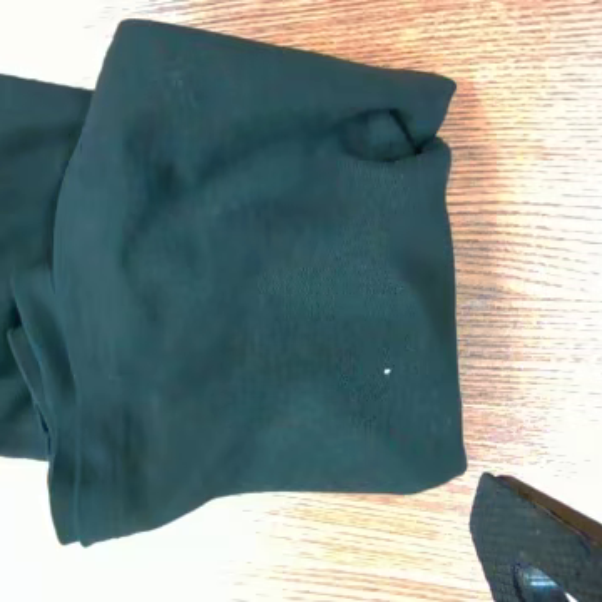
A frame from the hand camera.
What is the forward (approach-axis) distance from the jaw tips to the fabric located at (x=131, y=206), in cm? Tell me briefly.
Estimated 11.7 cm.
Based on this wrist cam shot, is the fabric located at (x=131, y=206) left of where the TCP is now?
Yes.
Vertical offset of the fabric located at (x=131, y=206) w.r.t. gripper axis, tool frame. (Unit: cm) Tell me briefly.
Just 2.1 cm up.
